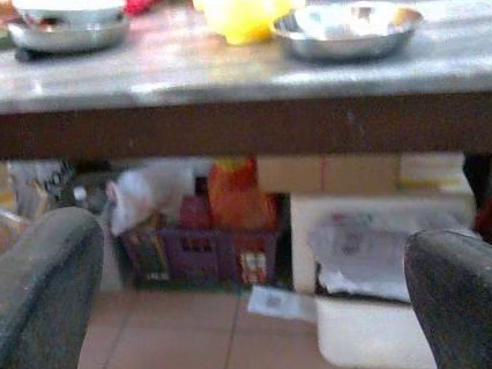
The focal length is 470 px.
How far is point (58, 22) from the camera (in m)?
0.59
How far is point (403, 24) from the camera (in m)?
0.49
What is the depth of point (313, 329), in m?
1.10
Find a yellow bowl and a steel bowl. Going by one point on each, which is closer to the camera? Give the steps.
Yellow bowl: at (240, 12), depth: about 52.6 cm
Steel bowl: at (318, 38), depth: about 43.1 cm
Comparison: 43.1 < 52.6
Answer: steel bowl
